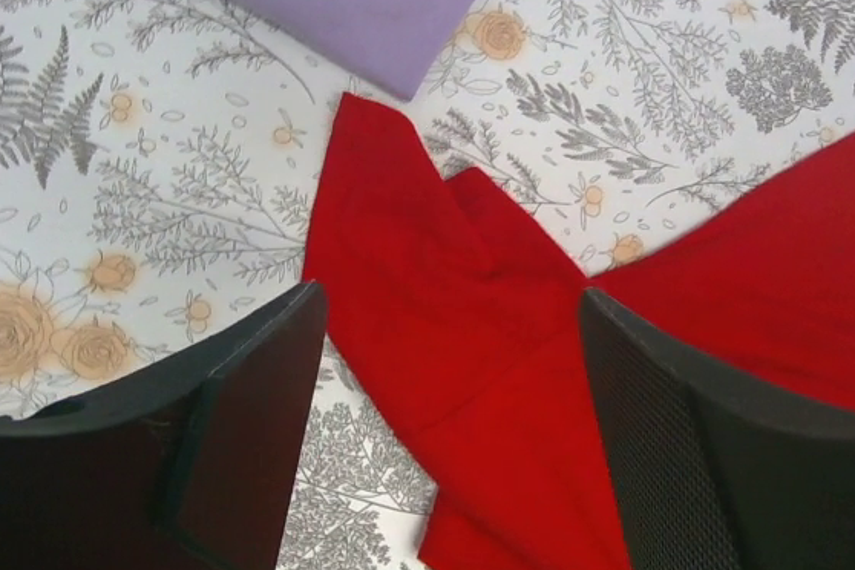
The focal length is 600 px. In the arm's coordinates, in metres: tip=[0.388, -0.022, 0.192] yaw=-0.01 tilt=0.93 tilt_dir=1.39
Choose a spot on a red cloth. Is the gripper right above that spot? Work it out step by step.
Red cloth: at (817, 284)
Spot straight below the gripper: (376, 273)
Offset right in the picture ≈ 0.273 m
Offset up in the picture ≈ -0.006 m
Picture right, in the arm's axes = (cos(yaw), sin(yaw)) = (cos(-0.01), sin(-0.01)) = (1.000, -0.010)
Picture up, in the arm's axes = (-sin(yaw), cos(yaw)) = (0.010, 1.000)
Move = offset right × picture right + offset up × picture up = 0.273 × (1.000, -0.010) + (-0.006) × (0.010, 1.000) = (0.273, -0.009) m
Goal = tip + move = (0.388, -0.022) + (0.273, -0.009) = (0.661, -0.031) m
Distance to move = √(0.273² + (-0.009)²) = 0.273 m
Lined up (within 0.02 m)? 0.273 ≥ 0.02, so no
